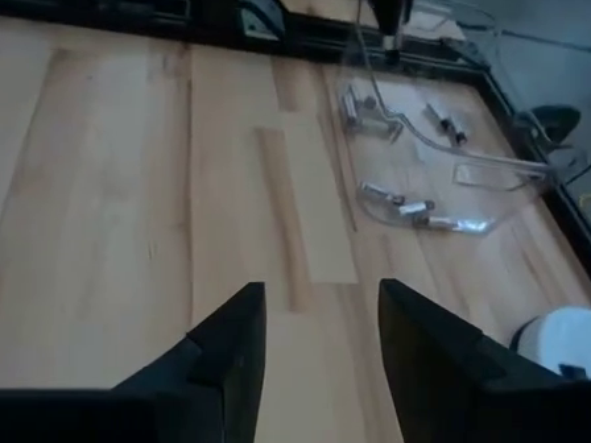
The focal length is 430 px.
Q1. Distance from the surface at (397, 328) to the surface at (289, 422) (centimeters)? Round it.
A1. ~22 cm

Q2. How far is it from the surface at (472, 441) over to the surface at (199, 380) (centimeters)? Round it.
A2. About 4 cm, straight-line.

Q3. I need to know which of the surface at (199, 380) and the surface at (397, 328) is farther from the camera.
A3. The farther one is the surface at (397, 328).

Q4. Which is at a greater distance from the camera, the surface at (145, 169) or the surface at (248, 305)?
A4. The surface at (145, 169) is the more distant one.

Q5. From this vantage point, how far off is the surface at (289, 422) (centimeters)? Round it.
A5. Around 27 cm.

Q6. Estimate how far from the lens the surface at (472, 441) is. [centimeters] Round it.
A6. Around 6 cm.

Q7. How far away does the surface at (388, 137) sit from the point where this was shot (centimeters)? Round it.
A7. Estimated at 48 cm.

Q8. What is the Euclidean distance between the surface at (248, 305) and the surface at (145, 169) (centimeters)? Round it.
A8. roughly 30 cm

